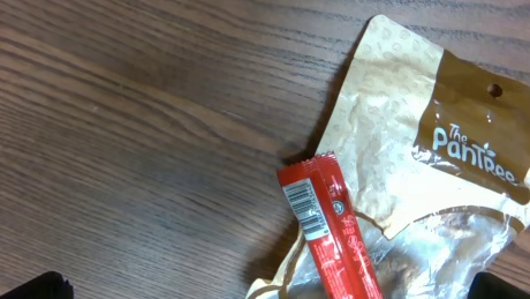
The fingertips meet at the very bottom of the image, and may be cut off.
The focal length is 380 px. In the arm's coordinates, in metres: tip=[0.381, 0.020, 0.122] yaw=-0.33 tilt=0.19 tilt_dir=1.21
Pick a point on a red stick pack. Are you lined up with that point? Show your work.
Red stick pack: pixel (312, 182)
Where the gripper would land: (259, 162)
Offset right in the image ≈ 0.029 m
Offset up in the image ≈ -0.006 m
Image right, in the arm's axes = (cos(yaw), sin(yaw)) = (cos(-0.33), sin(-0.33)) = (0.946, -0.324)
Image up, in the arm's axes = (-sin(yaw), cos(yaw)) = (0.324, 0.946)
Move = offset right * image right + offset up * image up = 0.029 * (0.946, -0.324) + (-0.006) * (0.324, 0.946) = (0.025, -0.015) m
New position = tip + move = (0.381, 0.020) + (0.025, -0.015) = (0.406, 0.005) m
Length of the move = sqrt(0.025^2 + (-0.015)^2) = 0.029 m
Lined up (within 0.02 m)? 0.029 >= 0.02, so no
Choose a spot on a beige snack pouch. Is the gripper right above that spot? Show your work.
Beige snack pouch: pixel (466, 154)
Where the gripper would land: (259, 162)
Offset right in the image ≈ 0.107 m
Offset up in the image ≈ 0.012 m
Image right, in the arm's axes = (cos(yaw), sin(yaw)) = (cos(-0.33), sin(-0.33)) = (0.946, -0.324)
Image up, in the arm's axes = (-sin(yaw), cos(yaw)) = (0.324, 0.946)
Move = offset right * image right + offset up * image up = 0.107 * (0.946, -0.324) + 0.012 * (0.324, 0.946) = (0.105, -0.023) m
New position = tip + move = (0.381, 0.020) + (0.105, -0.023) = (0.486, -0.003) m
Length of the move = sqrt(0.105^2 + (-0.023)^2) = 0.107 m
Lined up (within 0.02 m)? 0.107 >= 0.02, so no
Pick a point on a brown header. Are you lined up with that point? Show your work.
Brown header: pixel (482, 124)
Where the gripper would land: (259, 162)
Offset right in the image ≈ 0.116 m
Offset up in the image ≈ 0.027 m
Image right, in the arm's axes = (cos(yaw), sin(yaw)) = (cos(-0.33), sin(-0.33)) = (0.946, -0.324)
Image up, in the arm's axes = (-sin(yaw), cos(yaw)) = (0.324, 0.946)
Move = offset right * image right + offset up * image up = 0.116 * (0.946, -0.324) + 0.027 * (0.324, 0.946) = (0.118, -0.012) m
New position = tip + move = (0.381, 0.020) + (0.118, -0.012) = (0.499, 0.008) m
Length of the move = sqrt(0.118^2 + (-0.012)^2) = 0.119 m
Lined up (within 0.02 m)? 0.119 >= 0.02, so no
